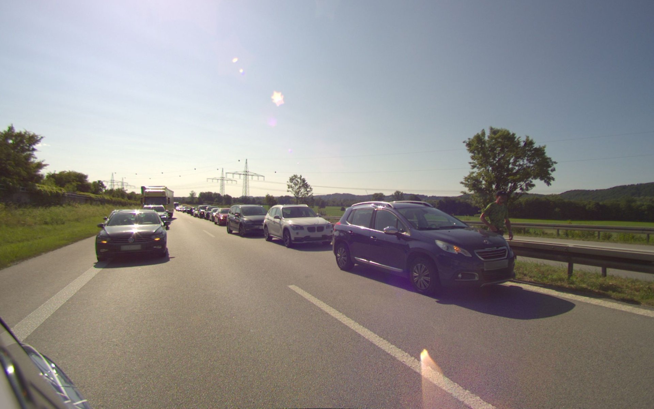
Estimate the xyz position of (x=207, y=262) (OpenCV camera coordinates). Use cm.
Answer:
(-310, 155, 918)

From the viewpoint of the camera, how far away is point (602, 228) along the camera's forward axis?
1706cm

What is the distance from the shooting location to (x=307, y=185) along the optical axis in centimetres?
7390

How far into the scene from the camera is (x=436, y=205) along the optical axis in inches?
282

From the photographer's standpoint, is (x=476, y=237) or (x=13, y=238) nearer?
(x=476, y=237)

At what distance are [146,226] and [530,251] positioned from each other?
10.1 m

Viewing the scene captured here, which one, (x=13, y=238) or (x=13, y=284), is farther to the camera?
(x=13, y=238)

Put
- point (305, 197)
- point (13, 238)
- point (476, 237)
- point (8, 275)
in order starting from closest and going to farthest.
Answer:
point (476, 237), point (8, 275), point (13, 238), point (305, 197)

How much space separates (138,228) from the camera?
32.9 feet

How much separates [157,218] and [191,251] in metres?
2.61

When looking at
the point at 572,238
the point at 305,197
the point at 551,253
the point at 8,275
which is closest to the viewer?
the point at 551,253

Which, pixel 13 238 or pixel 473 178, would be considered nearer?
pixel 13 238

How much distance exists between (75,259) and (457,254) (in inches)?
436

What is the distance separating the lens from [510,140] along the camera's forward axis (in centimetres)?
2647

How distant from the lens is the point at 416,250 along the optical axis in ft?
18.7

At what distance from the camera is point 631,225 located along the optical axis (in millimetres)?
18973

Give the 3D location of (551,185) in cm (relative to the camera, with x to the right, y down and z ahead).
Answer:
(1783, -133, 2643)

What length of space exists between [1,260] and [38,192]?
2057cm

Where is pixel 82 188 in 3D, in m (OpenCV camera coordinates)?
(-33.77, -1.98, 47.91)

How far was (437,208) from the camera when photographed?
6947 millimetres

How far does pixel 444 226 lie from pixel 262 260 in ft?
17.5

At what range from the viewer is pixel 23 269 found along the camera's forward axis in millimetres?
8675

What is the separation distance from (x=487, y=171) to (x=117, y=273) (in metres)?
27.6
